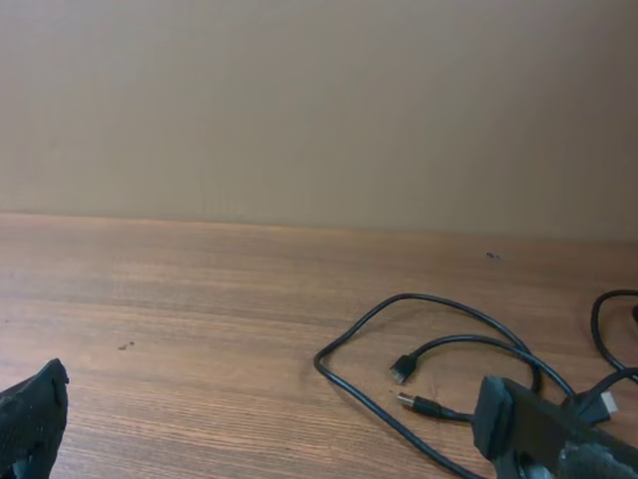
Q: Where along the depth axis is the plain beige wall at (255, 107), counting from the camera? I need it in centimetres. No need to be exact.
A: Somewhere near 57 centimetres.
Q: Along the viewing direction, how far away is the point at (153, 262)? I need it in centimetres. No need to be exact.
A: Its depth is about 53 centimetres.
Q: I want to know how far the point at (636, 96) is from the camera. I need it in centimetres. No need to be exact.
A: 54 centimetres or so.
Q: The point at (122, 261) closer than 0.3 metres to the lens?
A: Nope.
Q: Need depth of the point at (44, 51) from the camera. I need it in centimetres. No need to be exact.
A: The camera is 55 centimetres from the point at (44, 51).
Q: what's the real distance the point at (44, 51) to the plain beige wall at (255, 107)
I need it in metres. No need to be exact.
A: It comes to 0.30 metres.
